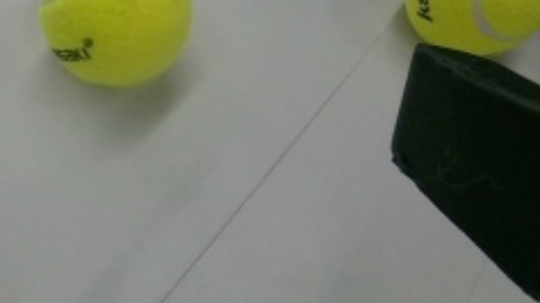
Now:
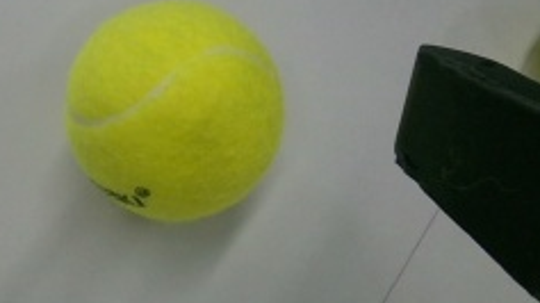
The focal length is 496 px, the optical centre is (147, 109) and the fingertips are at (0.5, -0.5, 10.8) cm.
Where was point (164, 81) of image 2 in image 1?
out of view
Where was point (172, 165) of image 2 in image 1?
[106, 16]
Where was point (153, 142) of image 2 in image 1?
[94, 1]
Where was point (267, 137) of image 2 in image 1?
[173, 8]
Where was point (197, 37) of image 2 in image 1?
out of view
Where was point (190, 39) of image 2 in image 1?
out of view
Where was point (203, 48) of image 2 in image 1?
out of view
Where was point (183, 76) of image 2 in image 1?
out of view
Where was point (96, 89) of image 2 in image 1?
out of view
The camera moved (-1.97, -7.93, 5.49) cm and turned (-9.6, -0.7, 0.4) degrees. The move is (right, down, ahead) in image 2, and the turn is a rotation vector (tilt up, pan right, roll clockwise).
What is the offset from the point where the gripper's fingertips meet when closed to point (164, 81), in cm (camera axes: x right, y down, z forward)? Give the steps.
Same point in image 1: out of view, so can't triangulate
Depth ≈ 12.1 cm
Right of the camera = (x - centre x) × depth / focal length = (164 - 147) × 12.1 / 496 = 0.4 cm
Down from the camera = (y - centre y) × depth / focal length = (81 - 109) × 12.1 / 496 = -0.7 cm
Offset = (right, down, depth) - fingertips = (0.4, -0.7, 12.1) - (0.5, -0.5, 10.8) = (-0.1, -0.2, 1.3) cm
Between the fingers? maybe
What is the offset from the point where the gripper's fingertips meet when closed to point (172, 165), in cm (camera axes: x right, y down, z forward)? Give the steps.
Same point in image 1: (106, 16)
Lens distortion: small
With the camera's turn undone = (106, 16) rotated by (9.6, 0.7, -0.4) degrees = (109, -73)
Shift in y = -73 - 165 = -238 px
Pixels from centre = -73 - 109 = -182 px
Depth = (focal length × move down - pixels from centre × move ahead) / shift = (496 × (-7.93) - (-182) × 5.49) / (-238) = (-3933.28 - (-999.18)) / (-238) = -2934.1 / (-238) = 12.3 cm
Right of the camera = (x - centre x) × depth / focal length = (172 - 147) × 12.3 / 496 = 0.6 cm
Down from the camera = (y - centre y) × depth / focal length = (165 - 109) × 12.3 / 496 = 1.4 cm
Offset = (right, down, depth) - fingertips = (0.6, 1.4, 12.3) - (0.5, -0.5, 10.8) = (0.1, 1.9, 1.5) cm
Between the fingers? no
